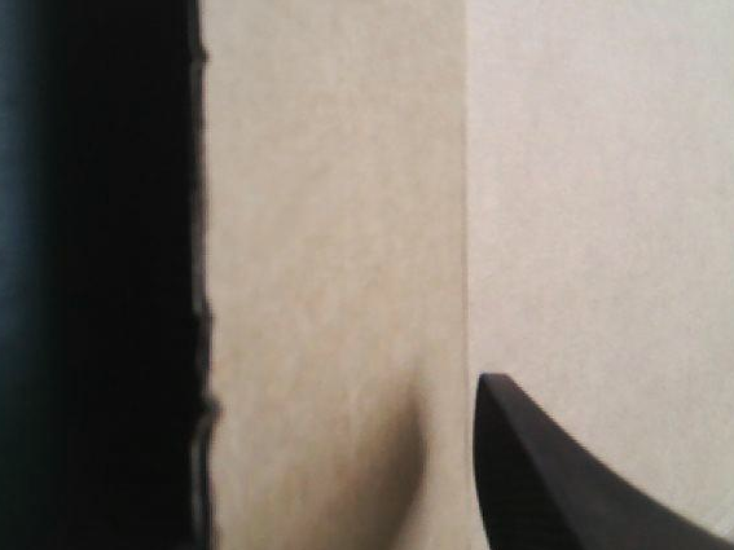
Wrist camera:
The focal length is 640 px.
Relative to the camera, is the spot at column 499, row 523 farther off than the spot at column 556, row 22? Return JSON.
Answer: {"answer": false}
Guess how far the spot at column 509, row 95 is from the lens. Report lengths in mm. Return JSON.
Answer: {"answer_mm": 162}
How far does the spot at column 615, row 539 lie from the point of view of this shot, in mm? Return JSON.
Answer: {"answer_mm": 69}
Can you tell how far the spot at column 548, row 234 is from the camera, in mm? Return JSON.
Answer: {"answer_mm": 177}
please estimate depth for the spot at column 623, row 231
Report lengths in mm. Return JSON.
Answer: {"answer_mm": 203}
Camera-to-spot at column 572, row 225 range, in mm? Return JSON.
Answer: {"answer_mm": 184}
